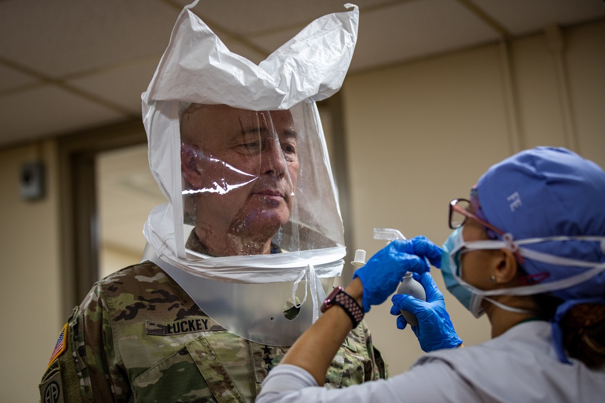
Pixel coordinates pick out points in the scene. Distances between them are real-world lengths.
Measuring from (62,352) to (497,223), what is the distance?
0.95 metres

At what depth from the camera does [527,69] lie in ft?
9.68

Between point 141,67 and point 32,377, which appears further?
point 32,377

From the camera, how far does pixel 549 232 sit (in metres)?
1.08

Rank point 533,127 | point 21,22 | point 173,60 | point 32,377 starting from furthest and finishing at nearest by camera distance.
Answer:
point 32,377 → point 533,127 → point 21,22 → point 173,60

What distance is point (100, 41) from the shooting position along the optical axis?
267 centimetres

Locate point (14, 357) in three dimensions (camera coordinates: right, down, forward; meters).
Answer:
(-1.67, 0.91, 3.77)

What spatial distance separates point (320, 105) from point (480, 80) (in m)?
0.82

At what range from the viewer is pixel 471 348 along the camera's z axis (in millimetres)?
1102

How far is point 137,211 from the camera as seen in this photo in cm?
638

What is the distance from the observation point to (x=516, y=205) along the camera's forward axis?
111 cm

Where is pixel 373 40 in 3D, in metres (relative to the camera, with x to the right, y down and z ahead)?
(0.31, -0.71, 2.86)

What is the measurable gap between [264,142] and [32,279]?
2.70 metres

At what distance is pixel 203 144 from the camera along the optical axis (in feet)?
5.28

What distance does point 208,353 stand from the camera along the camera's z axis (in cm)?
146

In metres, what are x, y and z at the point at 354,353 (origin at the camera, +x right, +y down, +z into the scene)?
(0.13, 0.39, 1.64)

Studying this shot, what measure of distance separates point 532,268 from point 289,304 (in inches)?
26.4

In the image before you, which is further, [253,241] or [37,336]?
[37,336]

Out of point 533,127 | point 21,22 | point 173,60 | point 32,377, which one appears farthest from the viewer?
point 32,377

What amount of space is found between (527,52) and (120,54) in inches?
71.6

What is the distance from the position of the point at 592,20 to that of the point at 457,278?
2.13m

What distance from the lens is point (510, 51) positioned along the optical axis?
9.80ft
